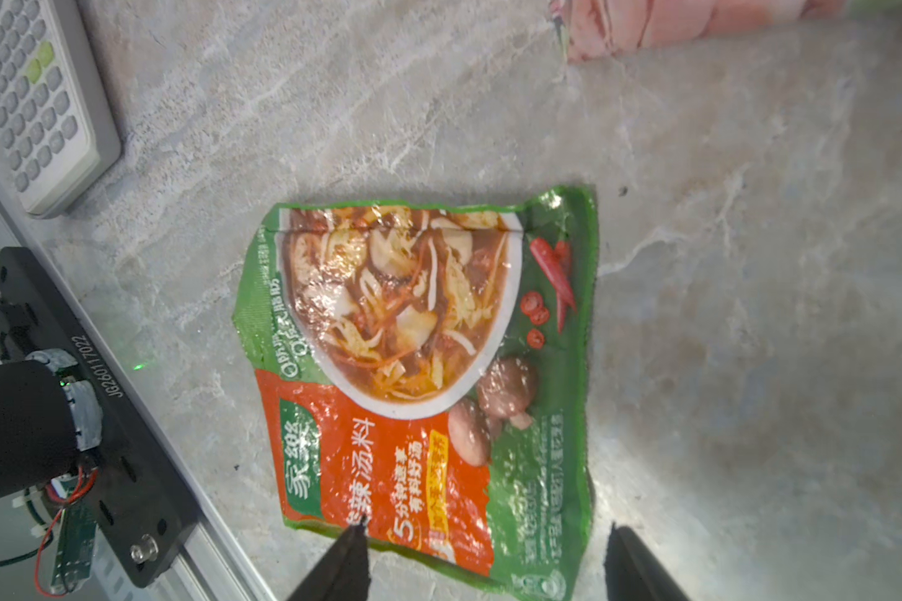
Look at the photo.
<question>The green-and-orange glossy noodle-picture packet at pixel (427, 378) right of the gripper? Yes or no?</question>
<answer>no</answer>
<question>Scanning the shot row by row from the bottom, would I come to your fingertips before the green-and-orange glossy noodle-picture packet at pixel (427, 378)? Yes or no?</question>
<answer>Yes.</answer>
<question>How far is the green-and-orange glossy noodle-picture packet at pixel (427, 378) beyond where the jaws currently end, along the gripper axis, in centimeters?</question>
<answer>The green-and-orange glossy noodle-picture packet at pixel (427, 378) is 5.1 centimeters ahead.</answer>
